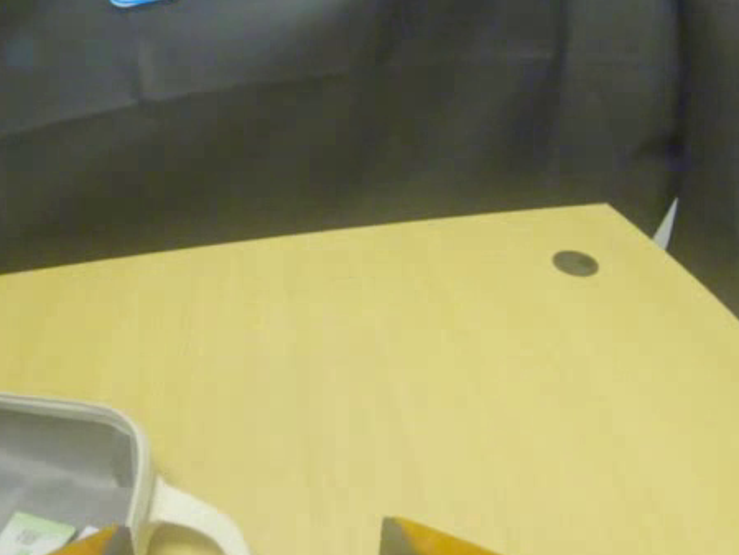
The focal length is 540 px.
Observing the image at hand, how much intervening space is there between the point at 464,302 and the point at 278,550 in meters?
0.330

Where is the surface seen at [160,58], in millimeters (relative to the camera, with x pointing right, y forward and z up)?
(-275, 636, 358)

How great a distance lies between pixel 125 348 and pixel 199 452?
0.173 meters

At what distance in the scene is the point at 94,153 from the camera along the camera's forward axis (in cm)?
68.4

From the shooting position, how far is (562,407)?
411 millimetres

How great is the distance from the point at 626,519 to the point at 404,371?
241 mm

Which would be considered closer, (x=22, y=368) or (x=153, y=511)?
(x=153, y=511)

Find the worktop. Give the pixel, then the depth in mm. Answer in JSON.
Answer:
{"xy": [440, 391], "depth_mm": 431}

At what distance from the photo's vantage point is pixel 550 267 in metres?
0.584

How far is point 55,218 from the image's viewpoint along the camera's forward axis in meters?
0.719

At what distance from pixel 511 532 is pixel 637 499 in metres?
0.109

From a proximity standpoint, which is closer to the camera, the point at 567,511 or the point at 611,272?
the point at 567,511

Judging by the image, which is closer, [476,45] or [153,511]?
[153,511]

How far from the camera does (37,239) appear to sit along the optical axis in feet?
2.388

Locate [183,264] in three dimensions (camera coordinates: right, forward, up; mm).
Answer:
(-226, 609, 20)

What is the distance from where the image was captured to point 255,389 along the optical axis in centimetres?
43.5

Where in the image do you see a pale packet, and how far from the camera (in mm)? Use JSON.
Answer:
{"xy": [20, 547], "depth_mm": 272}

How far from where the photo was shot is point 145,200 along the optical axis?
2.409 ft

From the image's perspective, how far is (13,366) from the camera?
1.470ft
